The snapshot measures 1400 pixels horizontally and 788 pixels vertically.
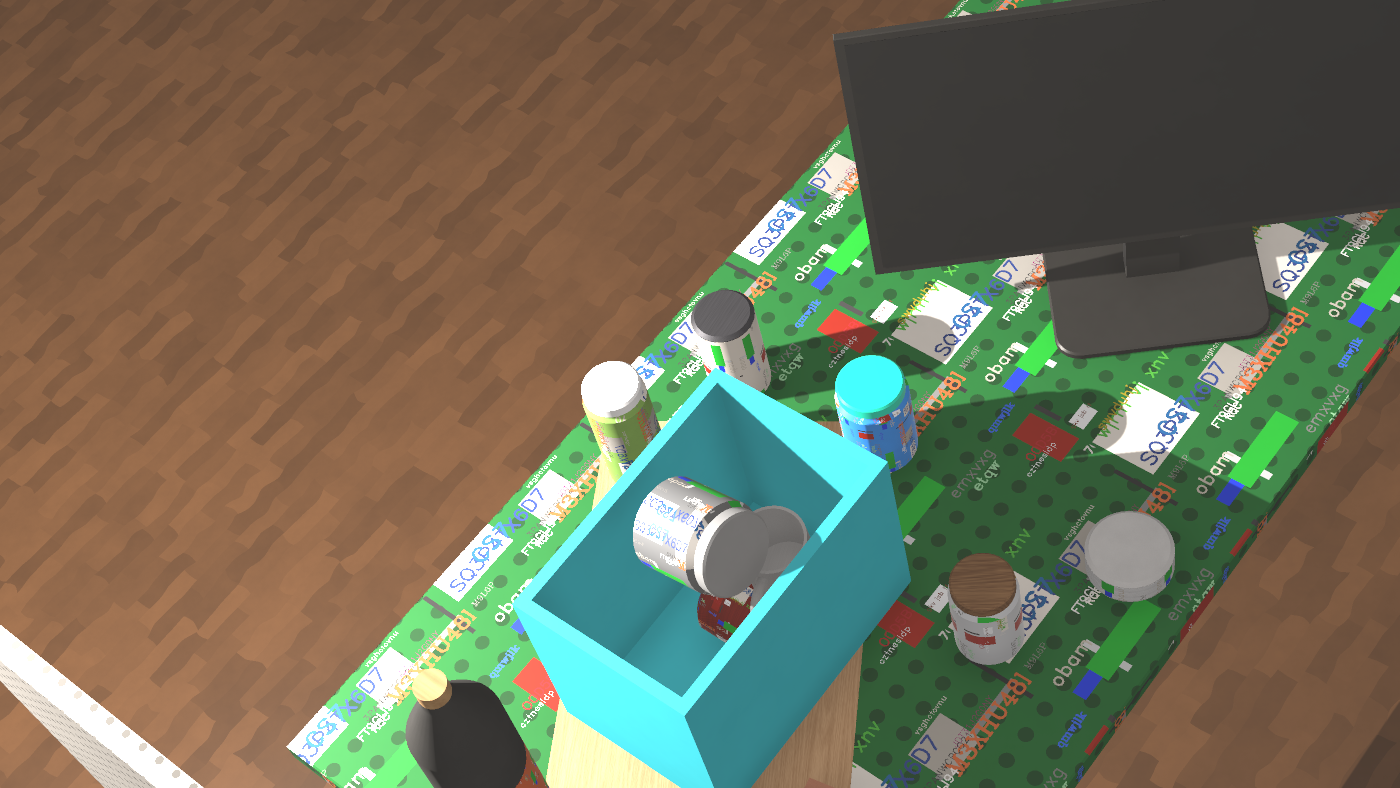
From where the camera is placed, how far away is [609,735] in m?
2.067

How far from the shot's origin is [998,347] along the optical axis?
2258 mm

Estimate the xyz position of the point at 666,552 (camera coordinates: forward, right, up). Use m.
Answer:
(1.916, -0.030, -0.141)

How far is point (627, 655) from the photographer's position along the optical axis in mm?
2126

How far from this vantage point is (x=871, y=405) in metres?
2.104

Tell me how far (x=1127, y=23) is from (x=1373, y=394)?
1.465 metres

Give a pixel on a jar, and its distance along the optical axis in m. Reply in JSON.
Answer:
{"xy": [700, 537], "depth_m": 1.893}

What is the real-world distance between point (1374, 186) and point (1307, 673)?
3.466 ft

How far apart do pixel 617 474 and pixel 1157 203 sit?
609 mm

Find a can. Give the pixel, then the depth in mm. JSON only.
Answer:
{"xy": [1129, 556], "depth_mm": 2055}

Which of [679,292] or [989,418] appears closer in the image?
[989,418]

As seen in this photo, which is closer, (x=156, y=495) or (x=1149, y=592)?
(x=1149, y=592)

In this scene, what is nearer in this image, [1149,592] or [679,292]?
[1149,592]

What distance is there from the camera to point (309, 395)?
3.582 m

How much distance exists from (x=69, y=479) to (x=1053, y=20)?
7.153ft

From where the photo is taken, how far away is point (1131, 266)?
2.251 metres

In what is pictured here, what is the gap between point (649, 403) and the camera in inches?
84.77

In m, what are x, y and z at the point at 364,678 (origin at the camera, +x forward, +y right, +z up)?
(2.169, -0.337, -0.286)

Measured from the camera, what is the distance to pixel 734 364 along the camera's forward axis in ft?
7.254
